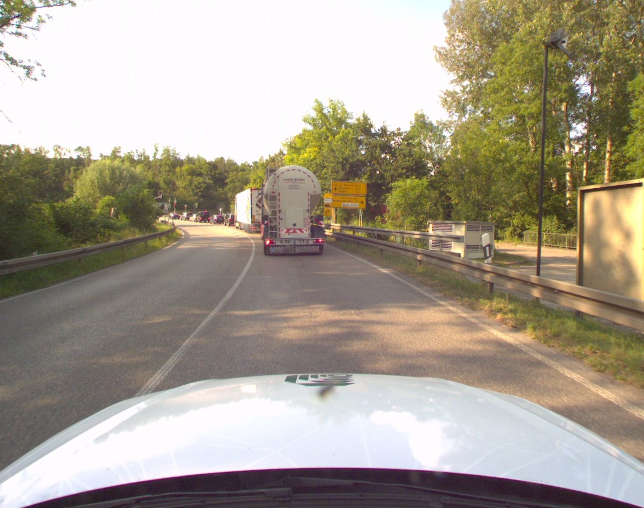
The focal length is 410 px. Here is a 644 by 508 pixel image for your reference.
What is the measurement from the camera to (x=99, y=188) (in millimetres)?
54239

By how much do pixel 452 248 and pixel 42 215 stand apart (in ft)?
55.1

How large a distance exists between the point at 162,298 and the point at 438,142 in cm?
4263

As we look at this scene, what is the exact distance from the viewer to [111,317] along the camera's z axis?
6.74m

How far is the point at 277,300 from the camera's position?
7.96 meters

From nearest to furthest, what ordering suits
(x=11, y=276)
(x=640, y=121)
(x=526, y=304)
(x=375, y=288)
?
(x=526, y=304)
(x=375, y=288)
(x=11, y=276)
(x=640, y=121)

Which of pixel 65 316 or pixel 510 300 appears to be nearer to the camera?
pixel 65 316

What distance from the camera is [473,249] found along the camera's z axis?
20.2m

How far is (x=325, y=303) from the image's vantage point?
7551 millimetres

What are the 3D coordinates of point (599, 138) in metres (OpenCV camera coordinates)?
(27.18, -11.25, 40.10)

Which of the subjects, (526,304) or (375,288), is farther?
(375,288)

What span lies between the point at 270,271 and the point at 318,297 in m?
4.33

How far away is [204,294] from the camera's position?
8615mm

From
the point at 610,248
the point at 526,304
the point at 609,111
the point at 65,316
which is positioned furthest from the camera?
the point at 609,111

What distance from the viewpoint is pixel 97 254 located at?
13800 mm

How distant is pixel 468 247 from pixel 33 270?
17183 millimetres

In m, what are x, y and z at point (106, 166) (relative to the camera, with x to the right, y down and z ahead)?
(-30.16, -12.24, 56.21)

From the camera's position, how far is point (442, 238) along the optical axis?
61.3 feet

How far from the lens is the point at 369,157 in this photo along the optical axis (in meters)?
37.1

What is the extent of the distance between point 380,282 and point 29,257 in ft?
31.9

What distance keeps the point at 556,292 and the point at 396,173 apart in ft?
108

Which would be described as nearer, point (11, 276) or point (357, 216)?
point (11, 276)

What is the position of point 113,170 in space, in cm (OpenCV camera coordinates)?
(-2986, -1184, 5738)
